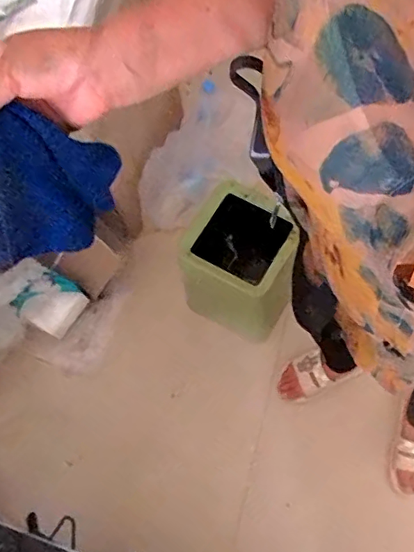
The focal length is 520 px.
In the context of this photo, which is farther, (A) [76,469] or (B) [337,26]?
(A) [76,469]

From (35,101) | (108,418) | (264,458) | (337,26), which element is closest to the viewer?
(337,26)

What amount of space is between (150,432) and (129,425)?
5.6cm

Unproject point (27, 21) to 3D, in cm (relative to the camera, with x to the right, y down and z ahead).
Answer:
(-23.9, -33.9, 71.7)

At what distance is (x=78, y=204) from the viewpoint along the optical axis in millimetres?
462

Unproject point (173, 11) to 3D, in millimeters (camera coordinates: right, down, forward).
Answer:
(-24, -194, 387)

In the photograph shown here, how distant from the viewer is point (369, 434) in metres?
1.168

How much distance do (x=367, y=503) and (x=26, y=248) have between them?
991mm

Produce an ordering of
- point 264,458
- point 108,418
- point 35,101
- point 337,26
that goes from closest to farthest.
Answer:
1. point 337,26
2. point 35,101
3. point 264,458
4. point 108,418

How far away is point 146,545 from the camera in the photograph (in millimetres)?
1130

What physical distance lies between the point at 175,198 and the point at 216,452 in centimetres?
64.8

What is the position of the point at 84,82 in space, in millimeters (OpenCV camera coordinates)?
(-89, -142, 390)

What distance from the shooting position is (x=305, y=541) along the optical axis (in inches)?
42.97

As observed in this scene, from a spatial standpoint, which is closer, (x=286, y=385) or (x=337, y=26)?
(x=337, y=26)

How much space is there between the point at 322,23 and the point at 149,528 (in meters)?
1.152

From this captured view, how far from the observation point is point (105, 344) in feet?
4.406

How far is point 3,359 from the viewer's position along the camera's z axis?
1277 mm

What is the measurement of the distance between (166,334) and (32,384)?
346 millimetres

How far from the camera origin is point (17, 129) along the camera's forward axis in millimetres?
412

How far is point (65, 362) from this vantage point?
4.329 feet

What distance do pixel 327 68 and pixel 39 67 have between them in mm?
227

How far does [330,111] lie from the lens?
25.1cm

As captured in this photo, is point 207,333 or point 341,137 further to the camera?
point 207,333
